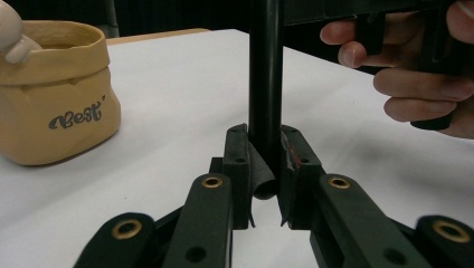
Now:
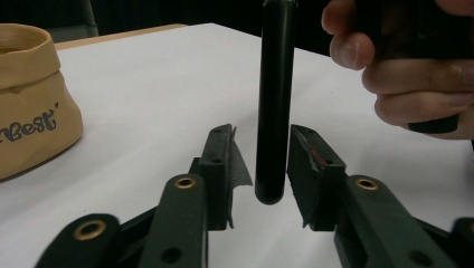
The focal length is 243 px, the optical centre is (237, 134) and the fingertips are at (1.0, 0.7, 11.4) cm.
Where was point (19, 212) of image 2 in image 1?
[67, 194]
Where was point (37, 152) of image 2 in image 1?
[83, 140]
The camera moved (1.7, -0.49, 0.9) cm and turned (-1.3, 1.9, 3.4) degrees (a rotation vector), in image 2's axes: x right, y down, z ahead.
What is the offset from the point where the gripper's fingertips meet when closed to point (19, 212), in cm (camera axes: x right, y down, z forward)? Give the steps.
Match in image 1: (67, 194)
Lens distortion: small
With the camera's turn undone = (67, 194) rotated by (1.3, -1.9, -3.4) degrees = (60, 200)
Disparity in x = 60 − 19 = 41 px
Pixels from centre = 60 − 237 = -177 px
Depth = (focal length × move right − pixels from centre × move ahead) / disparity = (243 × 1.7 − (-177) × 0.9) / 41 = (413.1 − (-159.3)) / 41 = 572.4 / 41 = 14.0 cm
Right of the camera = (x − centre x) × depth / focal length = (19 − 237) × 14.0 / 243 = -12.6 cm
Down from the camera = (y − centre y) × depth / focal length = (212 − 134) × 14.0 / 243 = 4.5 cm
Offset = (right, down, depth) − fingertips = (-12.6, 4.5, 14.0) − (1.0, 0.7, 11.4) = (-13.6, 3.8, 2.6) cm
Between the fingers? no
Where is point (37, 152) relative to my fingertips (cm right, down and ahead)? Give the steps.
Match in image 1: (83, 140)
Lens distortion: small
With the camera's turn undone = (83, 140) rotated by (1.3, -1.9, -3.4) degrees = (72, 144)
Disparity in x = 72 − 37 = 35 px
Pixels from centre = 72 − 237 = -165 px
Depth = (focal length × move right − pixels from centre × move ahead) / disparity = (243 × 1.7 − (-165) × 0.9) / 35 = (413.1 − (-148.5)) / 35 = 561.6 / 35 = 16.0 cm
Right of the camera = (x − centre x) × depth / focal length = (37 − 237) × 16.0 / 243 = -13.2 cm
Down from the camera = (y − centre y) × depth / focal length = (152 − 134) × 16.0 / 243 = 1.2 cm
Offset = (right, down, depth) − fingertips = (-13.2, 1.2, 16.0) − (1.0, 0.7, 11.4) = (-14.2, 0.5, 4.6) cm
Between the fingers? no
